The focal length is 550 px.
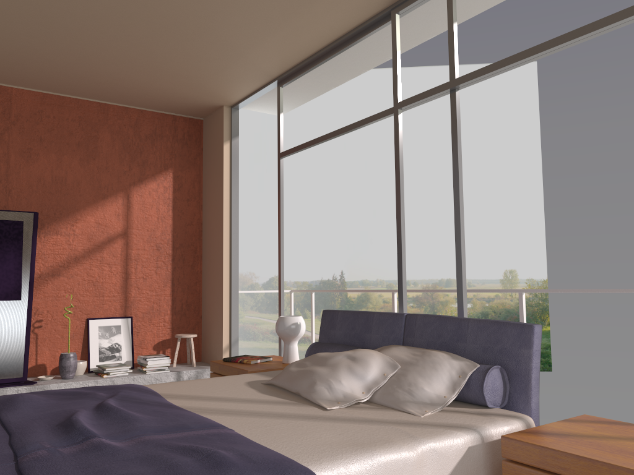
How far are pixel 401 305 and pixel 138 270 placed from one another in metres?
3.40

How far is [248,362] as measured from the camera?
13.0ft

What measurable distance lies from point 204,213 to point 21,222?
78.1 inches

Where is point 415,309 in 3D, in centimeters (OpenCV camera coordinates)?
(400, 294, 2238)

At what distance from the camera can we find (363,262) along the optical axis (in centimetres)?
2272

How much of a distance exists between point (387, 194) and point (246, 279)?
6.93 metres

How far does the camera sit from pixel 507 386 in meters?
2.52

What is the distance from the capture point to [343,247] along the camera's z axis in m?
22.9

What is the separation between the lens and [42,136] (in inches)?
221

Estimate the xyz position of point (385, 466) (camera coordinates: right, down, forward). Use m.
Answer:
(0.23, 0.76, 1.82)

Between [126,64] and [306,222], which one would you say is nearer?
[126,64]

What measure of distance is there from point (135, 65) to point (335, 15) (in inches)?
79.6

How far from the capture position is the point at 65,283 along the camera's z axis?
562cm

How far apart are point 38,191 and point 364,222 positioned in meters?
18.0

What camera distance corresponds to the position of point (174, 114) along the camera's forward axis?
6.43 meters

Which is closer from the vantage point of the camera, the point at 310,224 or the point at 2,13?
the point at 2,13

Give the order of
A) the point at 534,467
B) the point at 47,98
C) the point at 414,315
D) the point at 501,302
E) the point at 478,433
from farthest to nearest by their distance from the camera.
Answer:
the point at 501,302
the point at 47,98
the point at 414,315
the point at 478,433
the point at 534,467

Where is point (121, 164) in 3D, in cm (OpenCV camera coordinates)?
(-215, -80, 603)

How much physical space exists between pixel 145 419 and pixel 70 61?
3.90 metres

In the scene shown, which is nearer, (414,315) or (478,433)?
(478,433)

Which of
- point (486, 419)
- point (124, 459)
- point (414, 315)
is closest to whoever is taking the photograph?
point (124, 459)

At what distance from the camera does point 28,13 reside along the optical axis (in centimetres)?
406

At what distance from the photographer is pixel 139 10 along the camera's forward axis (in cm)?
404
